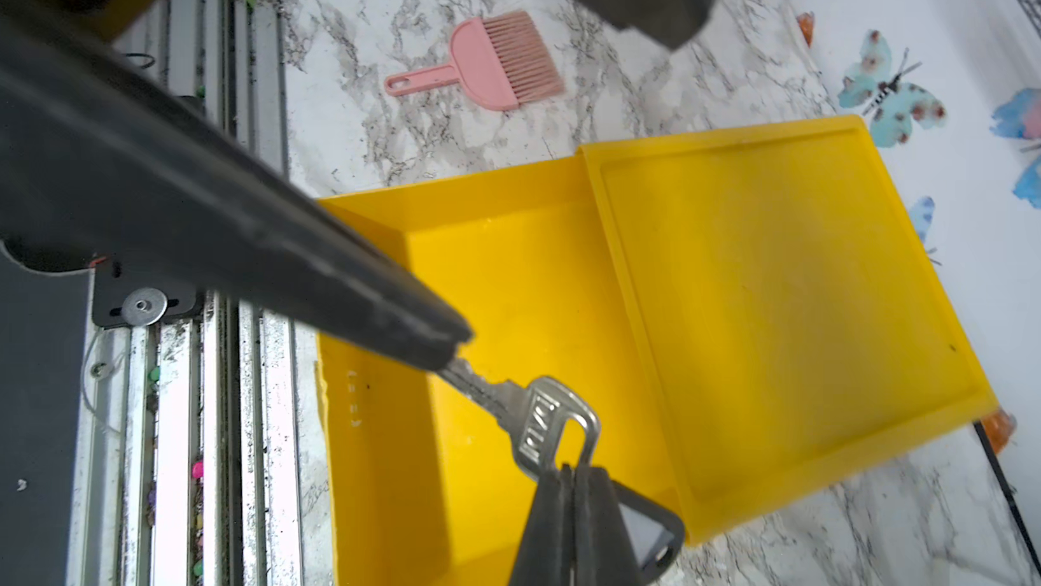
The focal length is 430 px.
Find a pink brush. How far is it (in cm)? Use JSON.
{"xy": [501, 64], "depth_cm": 50.5}
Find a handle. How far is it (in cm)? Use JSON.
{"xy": [408, 83], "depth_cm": 47.3}
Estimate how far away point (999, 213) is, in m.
0.465
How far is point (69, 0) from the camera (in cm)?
5.3
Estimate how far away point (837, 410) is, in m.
0.217
